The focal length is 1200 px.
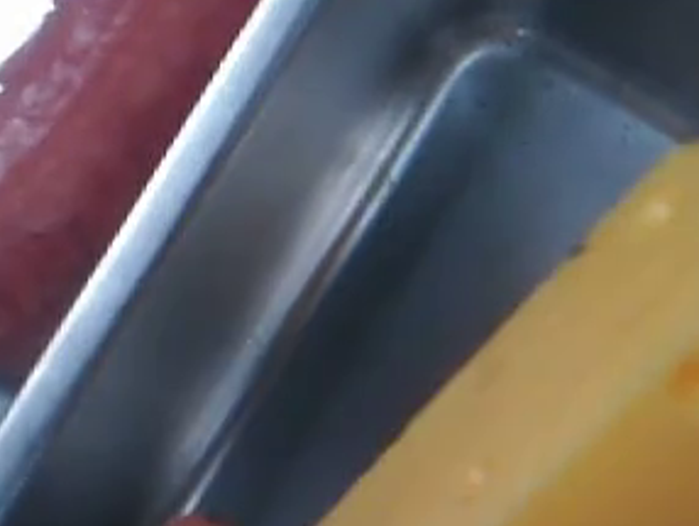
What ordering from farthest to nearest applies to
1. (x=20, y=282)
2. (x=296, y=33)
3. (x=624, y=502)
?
(x=20, y=282), (x=296, y=33), (x=624, y=502)

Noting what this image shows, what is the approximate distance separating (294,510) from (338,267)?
0.04 m

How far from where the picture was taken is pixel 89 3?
18.0 centimetres

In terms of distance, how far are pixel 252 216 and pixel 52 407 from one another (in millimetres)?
38

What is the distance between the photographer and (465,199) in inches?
7.79

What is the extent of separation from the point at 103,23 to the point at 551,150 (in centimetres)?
7.2

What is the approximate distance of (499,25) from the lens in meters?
0.19

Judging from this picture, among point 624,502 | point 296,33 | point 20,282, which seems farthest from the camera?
point 20,282

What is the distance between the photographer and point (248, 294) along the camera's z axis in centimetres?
18.9

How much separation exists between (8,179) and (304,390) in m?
0.06

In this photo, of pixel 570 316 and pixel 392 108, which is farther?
pixel 392 108

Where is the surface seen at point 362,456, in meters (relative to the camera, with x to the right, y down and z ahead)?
(0.002, 0.032, 0.199)

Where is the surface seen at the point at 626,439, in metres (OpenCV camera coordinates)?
(0.019, 0.012, 0.080)

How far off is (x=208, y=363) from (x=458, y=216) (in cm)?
4.7

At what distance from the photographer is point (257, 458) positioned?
201mm

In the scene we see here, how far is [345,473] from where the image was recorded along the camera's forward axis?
19.9cm

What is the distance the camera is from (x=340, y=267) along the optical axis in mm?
200

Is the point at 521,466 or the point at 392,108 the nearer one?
the point at 521,466

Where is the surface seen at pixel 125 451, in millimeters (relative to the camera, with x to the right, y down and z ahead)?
(-32, 28, 181)

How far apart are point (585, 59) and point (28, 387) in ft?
0.33

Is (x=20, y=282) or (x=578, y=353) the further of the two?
(x=20, y=282)

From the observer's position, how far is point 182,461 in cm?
19.9

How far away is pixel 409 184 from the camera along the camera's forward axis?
19.9 centimetres
